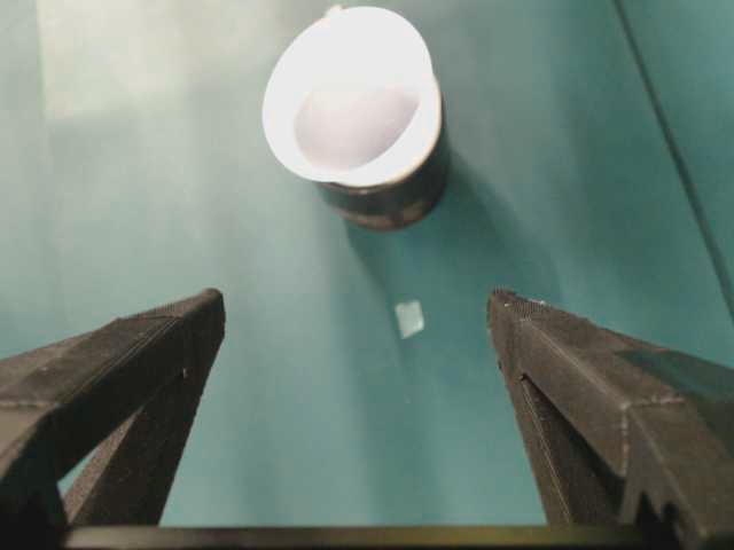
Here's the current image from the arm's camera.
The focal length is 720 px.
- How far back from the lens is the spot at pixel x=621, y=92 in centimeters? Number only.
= 38
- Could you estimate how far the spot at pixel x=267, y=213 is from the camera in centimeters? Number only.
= 40
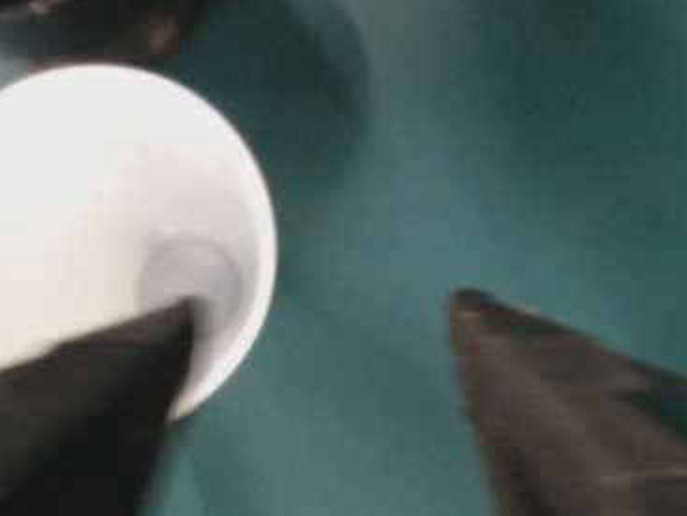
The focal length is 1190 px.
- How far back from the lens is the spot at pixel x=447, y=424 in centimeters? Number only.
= 30
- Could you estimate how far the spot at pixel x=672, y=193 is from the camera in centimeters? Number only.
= 29
